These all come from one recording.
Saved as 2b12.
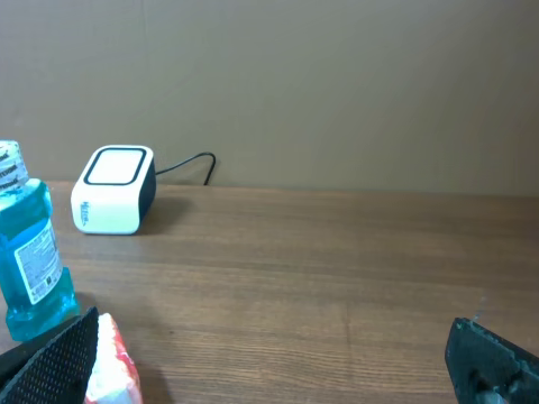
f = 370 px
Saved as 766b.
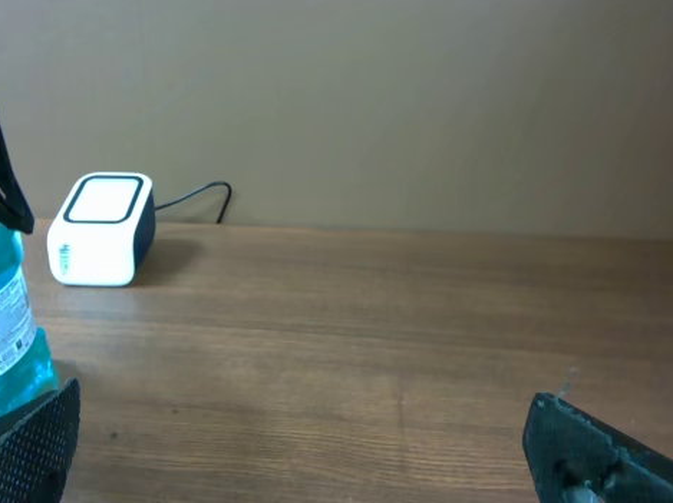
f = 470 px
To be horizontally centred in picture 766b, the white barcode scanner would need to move right.
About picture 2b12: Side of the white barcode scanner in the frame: left.
